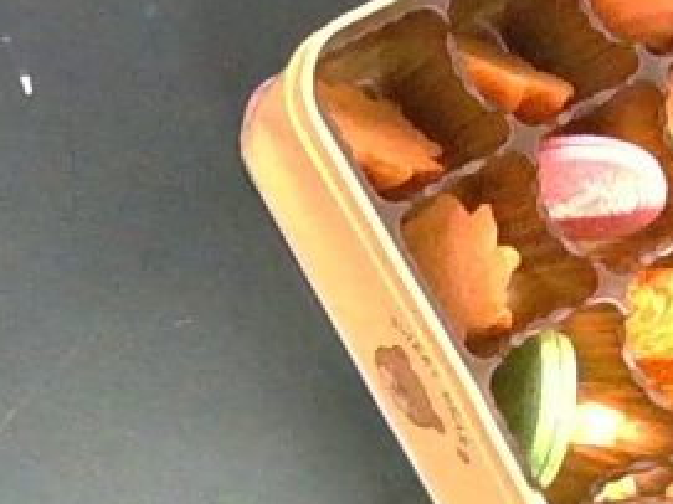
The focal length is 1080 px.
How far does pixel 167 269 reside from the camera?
0.301 meters

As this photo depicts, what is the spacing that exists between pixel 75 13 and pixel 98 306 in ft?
0.278

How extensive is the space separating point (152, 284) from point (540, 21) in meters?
0.130

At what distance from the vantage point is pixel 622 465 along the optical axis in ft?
0.954

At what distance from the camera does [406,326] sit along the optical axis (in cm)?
27.7

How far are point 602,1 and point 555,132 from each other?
0.132 feet

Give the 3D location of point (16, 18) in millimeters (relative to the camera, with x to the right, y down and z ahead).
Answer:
(-91, -66, 295)

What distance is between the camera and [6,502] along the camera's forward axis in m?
0.279

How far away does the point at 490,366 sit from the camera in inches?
10.57

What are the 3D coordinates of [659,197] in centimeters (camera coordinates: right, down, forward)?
(8.3, -1.5, 30.6)

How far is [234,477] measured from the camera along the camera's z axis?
0.300 meters

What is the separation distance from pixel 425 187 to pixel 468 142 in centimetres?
1.7

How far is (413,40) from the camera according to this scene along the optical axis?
0.291 metres

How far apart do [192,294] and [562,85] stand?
0.115 metres

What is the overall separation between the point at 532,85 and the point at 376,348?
81mm

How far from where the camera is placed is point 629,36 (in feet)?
1.021

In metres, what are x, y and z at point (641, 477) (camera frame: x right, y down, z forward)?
(0.073, 0.055, 0.291)

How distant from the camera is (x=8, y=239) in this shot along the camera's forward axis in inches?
11.29
